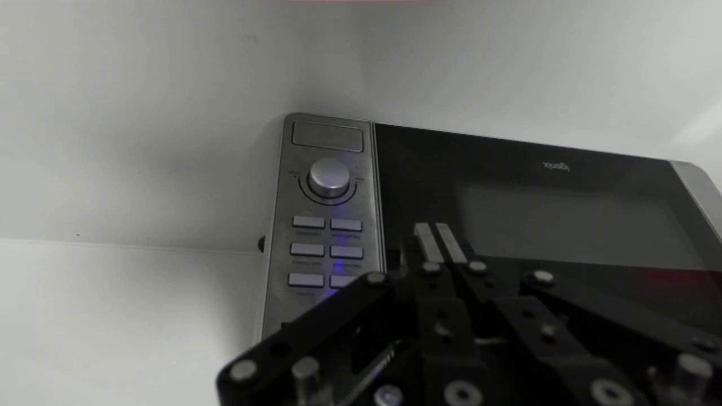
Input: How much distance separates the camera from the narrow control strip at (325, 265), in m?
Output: About 0.258 m.
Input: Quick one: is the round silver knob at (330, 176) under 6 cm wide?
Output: yes
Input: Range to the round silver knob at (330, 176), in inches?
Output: About 11.2 in.
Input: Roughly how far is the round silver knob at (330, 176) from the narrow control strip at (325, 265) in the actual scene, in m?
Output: Looks like 0.067 m.
